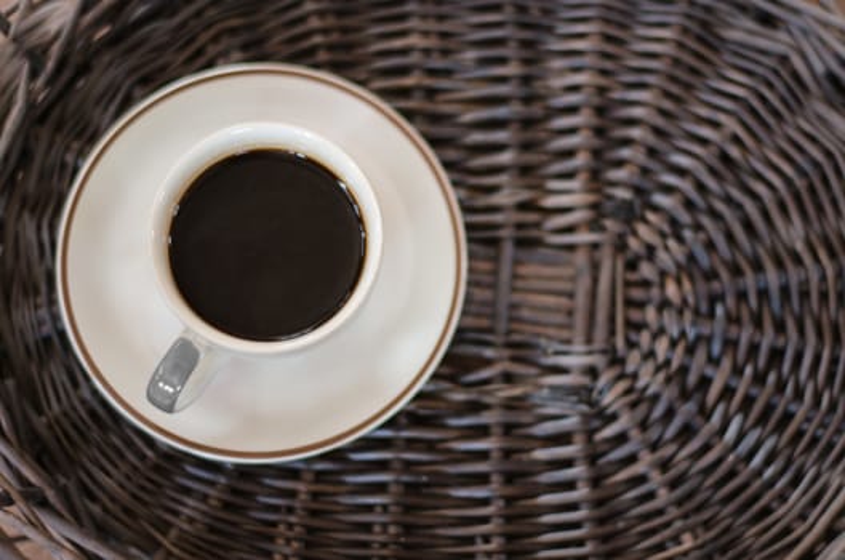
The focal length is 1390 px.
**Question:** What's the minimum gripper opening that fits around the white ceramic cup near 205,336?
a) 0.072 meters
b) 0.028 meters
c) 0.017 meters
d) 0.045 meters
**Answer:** a

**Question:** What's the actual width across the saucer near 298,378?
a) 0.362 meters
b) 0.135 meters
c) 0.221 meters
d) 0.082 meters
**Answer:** b

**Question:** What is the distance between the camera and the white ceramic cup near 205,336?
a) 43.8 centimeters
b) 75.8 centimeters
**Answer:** a

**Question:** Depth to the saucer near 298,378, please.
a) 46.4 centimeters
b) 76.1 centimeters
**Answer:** a

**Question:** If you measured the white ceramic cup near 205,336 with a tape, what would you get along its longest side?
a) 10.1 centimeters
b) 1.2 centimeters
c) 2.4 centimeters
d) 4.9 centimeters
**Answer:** a

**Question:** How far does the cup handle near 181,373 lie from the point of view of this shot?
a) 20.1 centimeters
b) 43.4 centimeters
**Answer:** b

